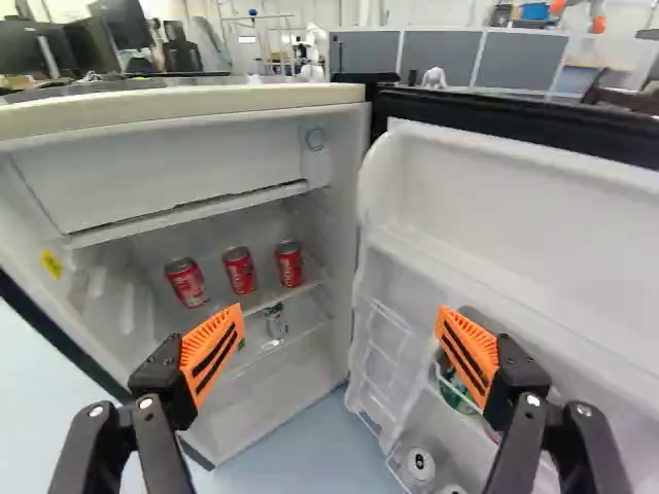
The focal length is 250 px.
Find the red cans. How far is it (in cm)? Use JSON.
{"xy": [238, 273], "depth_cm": 52.6}
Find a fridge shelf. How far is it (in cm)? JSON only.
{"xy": [265, 285], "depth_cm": 61.7}
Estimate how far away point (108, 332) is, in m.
0.343
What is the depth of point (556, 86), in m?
2.638
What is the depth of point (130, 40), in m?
1.764
